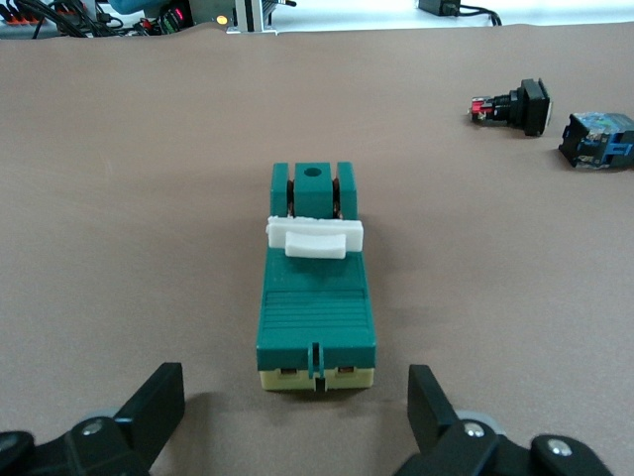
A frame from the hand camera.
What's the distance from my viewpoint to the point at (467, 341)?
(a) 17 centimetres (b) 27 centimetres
a
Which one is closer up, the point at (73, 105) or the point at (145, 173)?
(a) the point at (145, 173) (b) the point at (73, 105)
a
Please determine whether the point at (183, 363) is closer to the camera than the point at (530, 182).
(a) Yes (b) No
a
